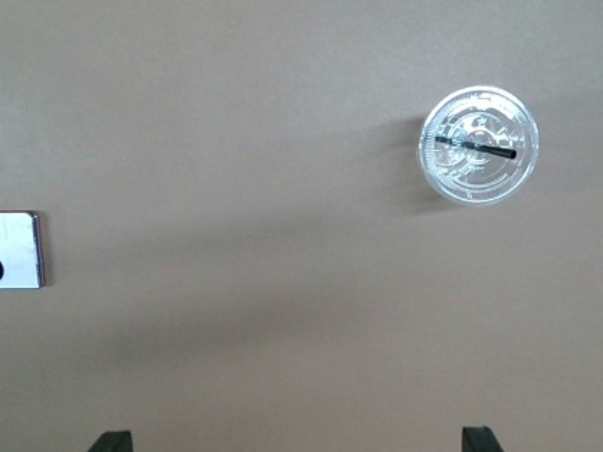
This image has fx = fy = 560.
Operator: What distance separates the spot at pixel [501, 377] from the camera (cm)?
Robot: The spot at pixel [501, 377] sits about 62.3 centimeters away.
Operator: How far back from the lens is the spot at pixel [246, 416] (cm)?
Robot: 65.6 centimeters, roughly.
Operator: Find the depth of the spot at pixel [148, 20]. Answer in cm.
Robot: I'd estimate 59.4 centimeters.
